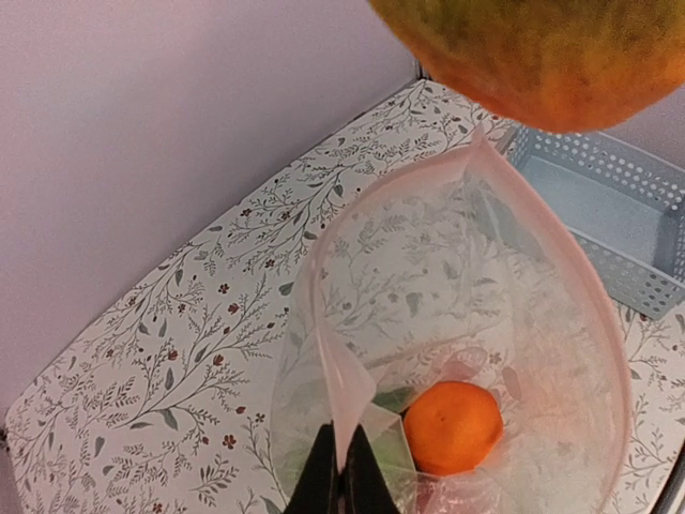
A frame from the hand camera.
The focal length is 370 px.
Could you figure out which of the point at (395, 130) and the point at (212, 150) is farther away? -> The point at (395, 130)
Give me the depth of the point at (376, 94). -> 71.3 cm
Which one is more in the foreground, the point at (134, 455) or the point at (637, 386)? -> The point at (637, 386)
